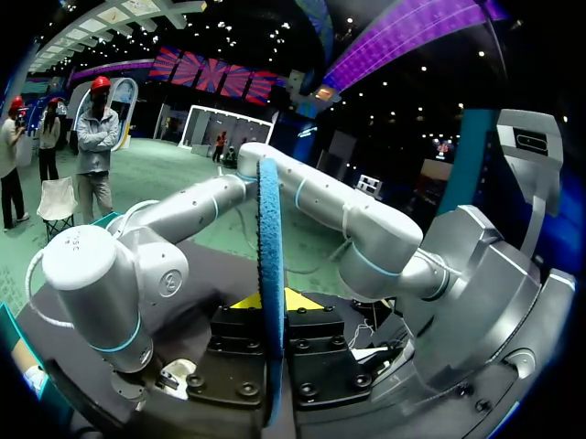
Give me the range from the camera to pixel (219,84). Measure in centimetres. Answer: 550.0
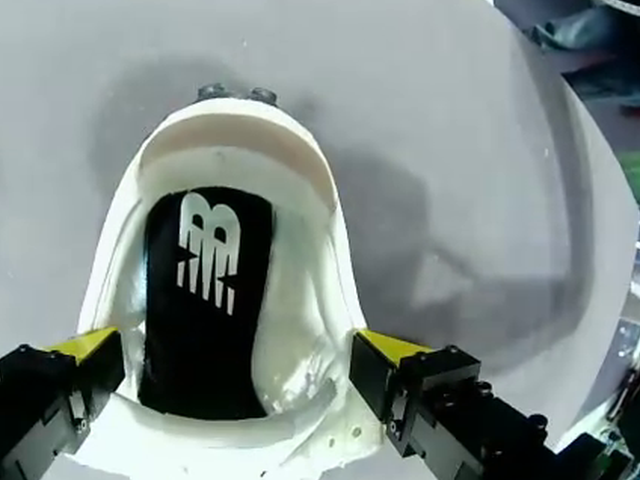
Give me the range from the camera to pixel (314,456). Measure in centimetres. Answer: 11.7
